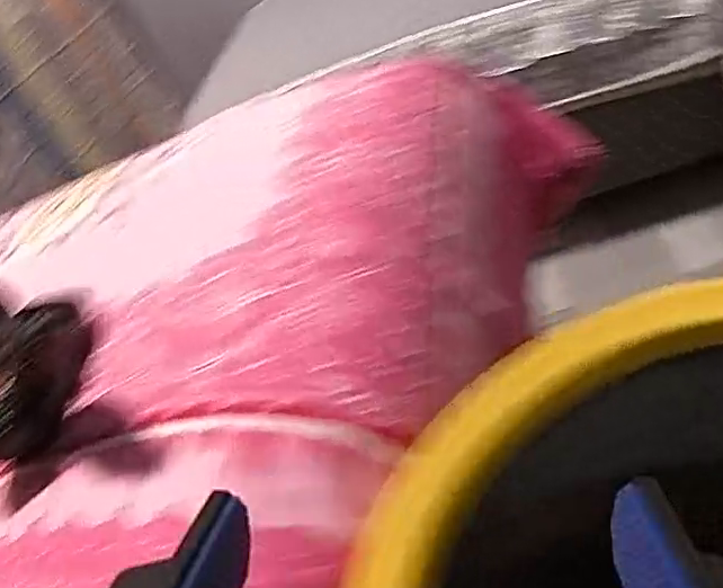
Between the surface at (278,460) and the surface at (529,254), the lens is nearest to the surface at (278,460).
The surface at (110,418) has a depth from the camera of 12.3 inches.
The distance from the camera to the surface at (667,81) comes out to 39.3 inches.
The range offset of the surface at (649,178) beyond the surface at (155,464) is 38.0 inches.
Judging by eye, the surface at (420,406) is 12.0 inches from the camera.
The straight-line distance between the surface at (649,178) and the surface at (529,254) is 32.1 inches.
